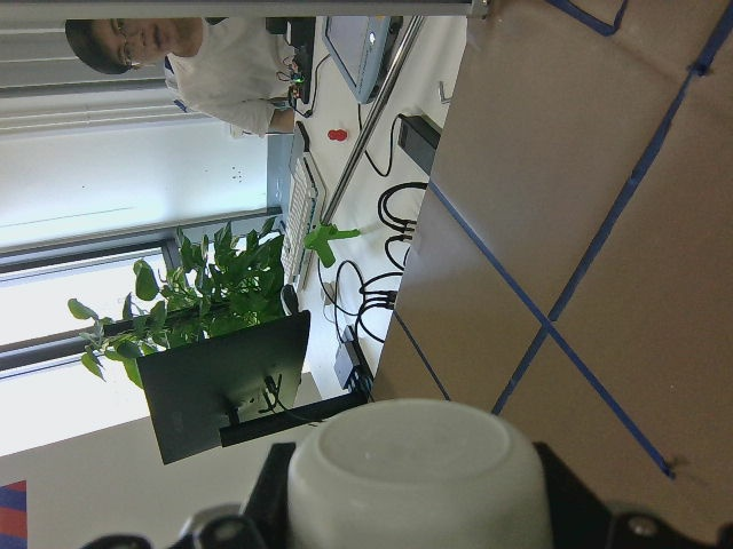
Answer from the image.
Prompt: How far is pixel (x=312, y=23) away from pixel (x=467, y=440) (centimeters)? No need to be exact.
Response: 108 cm.

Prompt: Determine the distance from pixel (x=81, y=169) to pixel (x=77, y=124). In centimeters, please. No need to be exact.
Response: 32 cm.

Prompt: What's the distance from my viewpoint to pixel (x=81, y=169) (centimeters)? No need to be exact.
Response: 340 cm.

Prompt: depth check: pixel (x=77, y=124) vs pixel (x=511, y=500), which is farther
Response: Pixel (x=77, y=124).

